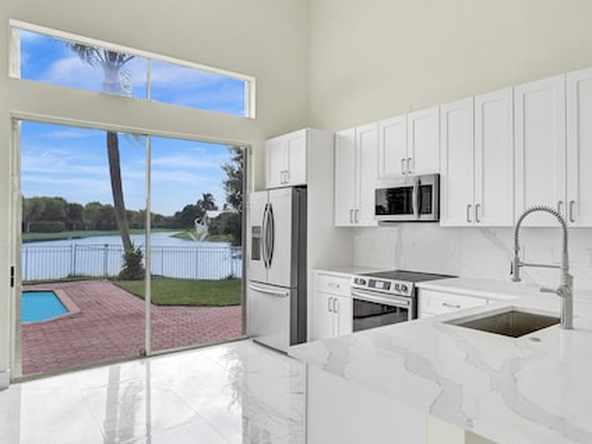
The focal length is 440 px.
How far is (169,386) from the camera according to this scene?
3694 mm

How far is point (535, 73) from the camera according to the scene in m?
3.26

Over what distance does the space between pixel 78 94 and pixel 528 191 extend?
3879mm

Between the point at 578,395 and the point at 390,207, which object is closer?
the point at 578,395

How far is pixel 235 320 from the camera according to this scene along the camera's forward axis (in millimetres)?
5186

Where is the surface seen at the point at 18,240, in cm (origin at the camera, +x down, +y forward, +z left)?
(17, 403, 233)

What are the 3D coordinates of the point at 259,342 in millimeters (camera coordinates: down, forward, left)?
(1355, 4992, 397)

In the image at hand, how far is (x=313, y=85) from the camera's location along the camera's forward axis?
220 inches

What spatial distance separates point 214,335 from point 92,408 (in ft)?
5.93

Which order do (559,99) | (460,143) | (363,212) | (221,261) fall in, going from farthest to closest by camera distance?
1. (221,261)
2. (363,212)
3. (460,143)
4. (559,99)

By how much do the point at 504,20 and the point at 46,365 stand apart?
4.92 m

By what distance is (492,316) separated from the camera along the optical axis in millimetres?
2090

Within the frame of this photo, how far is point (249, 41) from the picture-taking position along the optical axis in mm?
5130

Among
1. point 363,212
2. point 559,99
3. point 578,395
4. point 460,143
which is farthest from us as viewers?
point 363,212

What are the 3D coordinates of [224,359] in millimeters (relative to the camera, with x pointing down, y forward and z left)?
(1352, 4407, 688)

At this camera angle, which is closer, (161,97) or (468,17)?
(468,17)

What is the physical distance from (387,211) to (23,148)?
319 cm

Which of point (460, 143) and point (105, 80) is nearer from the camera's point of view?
point (460, 143)

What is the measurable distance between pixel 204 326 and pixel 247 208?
1387mm

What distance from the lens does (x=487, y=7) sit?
3622mm

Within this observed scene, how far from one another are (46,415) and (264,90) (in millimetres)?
3758

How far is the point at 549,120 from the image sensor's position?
2.75 m

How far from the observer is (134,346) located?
454 cm
